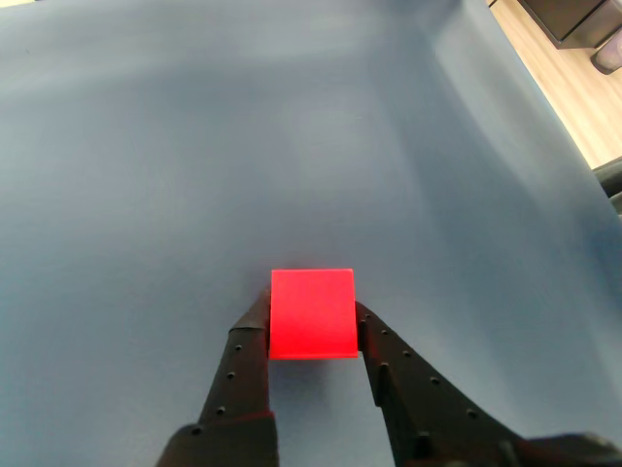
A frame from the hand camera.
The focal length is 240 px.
The surface at column 172, row 373 is at a depth of thirteen centimetres.
Of the surface at column 397, row 209 and the surface at column 350, row 443, the one nearer the lens is the surface at column 350, row 443.
Along the camera's viewing axis, the surface at column 245, row 290 is fifteen centimetres out.
The distance from the camera to the surface at column 277, row 232 comes out to sixteen centimetres.
distance from the surface at column 277, row 232 to the surface at column 397, row 209 is roughly nine centimetres
From the surface at column 172, row 373 to the surface at column 350, row 443 it is eleven centimetres.
